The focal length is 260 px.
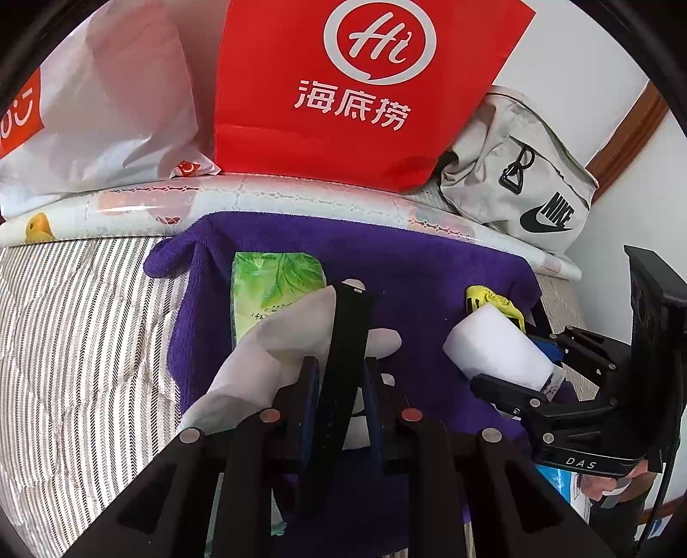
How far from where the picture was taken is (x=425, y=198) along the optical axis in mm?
305

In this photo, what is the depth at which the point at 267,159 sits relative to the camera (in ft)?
0.695

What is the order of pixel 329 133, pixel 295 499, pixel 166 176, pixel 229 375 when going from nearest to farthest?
pixel 229 375 < pixel 295 499 < pixel 166 176 < pixel 329 133

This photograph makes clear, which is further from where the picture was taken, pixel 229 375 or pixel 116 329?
pixel 116 329

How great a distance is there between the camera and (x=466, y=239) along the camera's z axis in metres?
0.226

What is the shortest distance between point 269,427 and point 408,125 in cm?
24.4

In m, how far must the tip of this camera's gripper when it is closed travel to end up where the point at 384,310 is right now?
0.076

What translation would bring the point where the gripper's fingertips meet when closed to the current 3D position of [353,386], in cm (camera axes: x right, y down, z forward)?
(0.7, 0.9, -0.4)

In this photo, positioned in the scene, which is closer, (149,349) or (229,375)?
(229,375)

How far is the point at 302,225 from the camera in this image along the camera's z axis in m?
0.167

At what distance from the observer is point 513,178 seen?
0.235 metres

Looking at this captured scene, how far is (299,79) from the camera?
147mm

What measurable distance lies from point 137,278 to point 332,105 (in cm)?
19.9

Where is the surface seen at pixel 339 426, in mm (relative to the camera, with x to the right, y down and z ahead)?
(0, 65, 122)

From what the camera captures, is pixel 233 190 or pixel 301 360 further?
pixel 233 190

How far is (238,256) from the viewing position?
0.476 ft

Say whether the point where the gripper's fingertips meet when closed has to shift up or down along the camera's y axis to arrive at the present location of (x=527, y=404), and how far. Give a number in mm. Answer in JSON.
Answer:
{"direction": "down", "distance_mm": 29}

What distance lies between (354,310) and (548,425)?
0.433ft

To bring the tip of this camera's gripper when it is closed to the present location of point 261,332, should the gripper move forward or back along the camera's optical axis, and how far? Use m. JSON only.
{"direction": "back", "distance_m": 0.030}

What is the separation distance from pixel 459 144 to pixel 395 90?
0.119 m

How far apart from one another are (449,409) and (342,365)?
10.6 cm

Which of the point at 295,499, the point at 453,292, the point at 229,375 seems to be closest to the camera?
the point at 229,375

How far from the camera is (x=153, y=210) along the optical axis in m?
0.140

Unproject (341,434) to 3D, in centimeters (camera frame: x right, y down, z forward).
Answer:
(0.1, 7.0, 12.3)

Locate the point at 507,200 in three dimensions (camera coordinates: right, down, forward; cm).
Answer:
(19.9, -11.6, 25.1)

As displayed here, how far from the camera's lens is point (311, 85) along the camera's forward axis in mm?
153

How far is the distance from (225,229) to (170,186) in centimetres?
6.4
